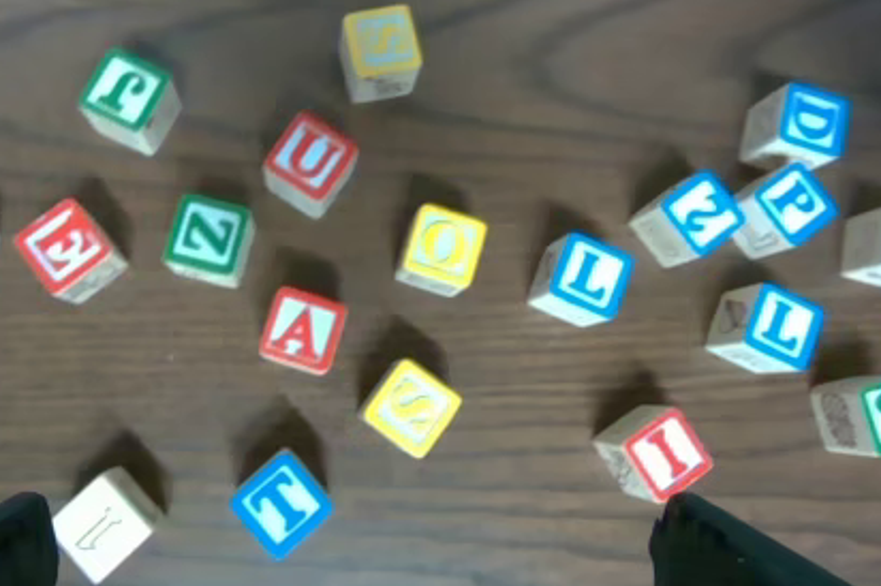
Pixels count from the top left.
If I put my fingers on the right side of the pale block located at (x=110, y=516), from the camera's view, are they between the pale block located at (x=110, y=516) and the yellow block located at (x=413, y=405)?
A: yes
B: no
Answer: A
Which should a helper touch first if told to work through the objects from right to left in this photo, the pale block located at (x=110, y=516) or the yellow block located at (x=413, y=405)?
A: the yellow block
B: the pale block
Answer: A
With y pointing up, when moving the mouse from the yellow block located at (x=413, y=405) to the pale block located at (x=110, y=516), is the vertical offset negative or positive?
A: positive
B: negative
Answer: B
